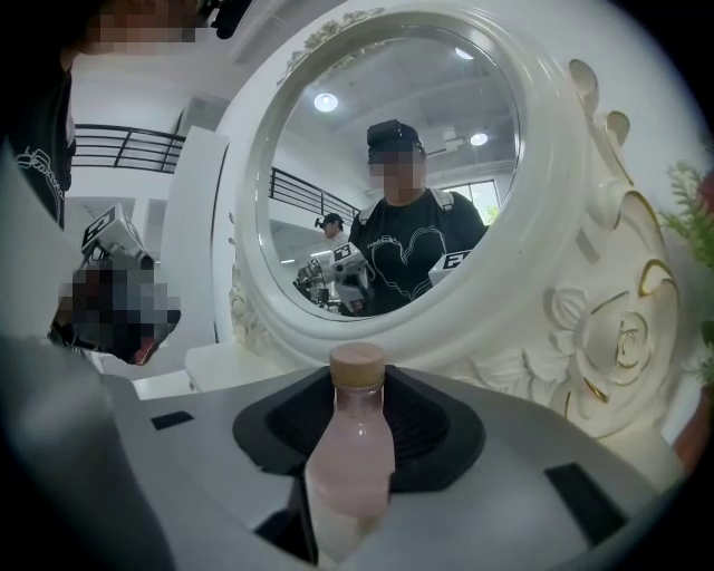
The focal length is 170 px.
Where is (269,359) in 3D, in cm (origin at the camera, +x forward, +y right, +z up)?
(27.3, -16.1, -13.7)

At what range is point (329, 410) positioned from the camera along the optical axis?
0.09 m

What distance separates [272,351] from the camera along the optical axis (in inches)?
10.25

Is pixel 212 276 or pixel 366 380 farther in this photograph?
pixel 212 276

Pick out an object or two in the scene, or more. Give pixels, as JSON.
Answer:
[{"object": "small bottle", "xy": [348, 461]}]

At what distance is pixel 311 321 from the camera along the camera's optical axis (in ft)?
0.62

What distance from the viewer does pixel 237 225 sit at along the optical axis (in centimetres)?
30.7

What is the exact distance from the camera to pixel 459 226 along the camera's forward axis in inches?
16.19

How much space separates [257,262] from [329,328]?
0.21m

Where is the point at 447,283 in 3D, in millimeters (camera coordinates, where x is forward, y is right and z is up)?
(107, 62, 1)

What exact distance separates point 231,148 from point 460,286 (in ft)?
3.82

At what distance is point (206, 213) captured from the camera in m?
0.65

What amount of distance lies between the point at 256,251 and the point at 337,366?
295 mm

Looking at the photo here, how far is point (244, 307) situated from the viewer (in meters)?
0.30

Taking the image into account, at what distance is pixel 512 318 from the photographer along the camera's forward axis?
79mm

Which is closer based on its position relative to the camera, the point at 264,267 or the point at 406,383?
the point at 406,383

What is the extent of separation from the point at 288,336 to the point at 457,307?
18.5 cm
